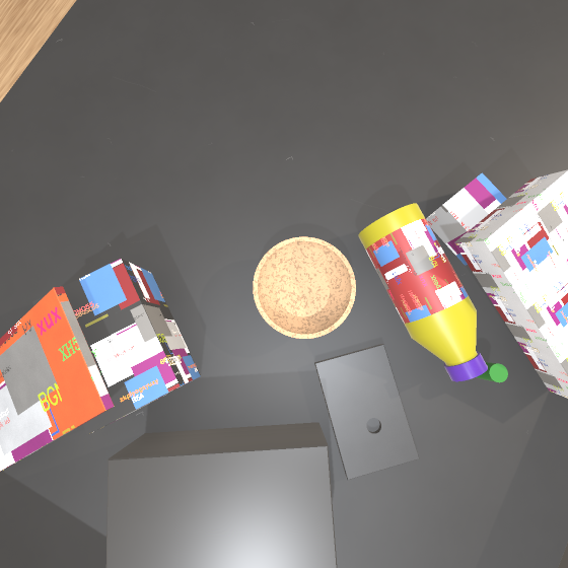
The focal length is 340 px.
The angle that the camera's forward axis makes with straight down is 9 deg.
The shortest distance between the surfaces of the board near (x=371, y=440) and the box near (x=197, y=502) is 1.0 cm.
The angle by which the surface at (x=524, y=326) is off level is 90 deg.
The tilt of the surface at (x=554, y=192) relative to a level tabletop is 16 deg.
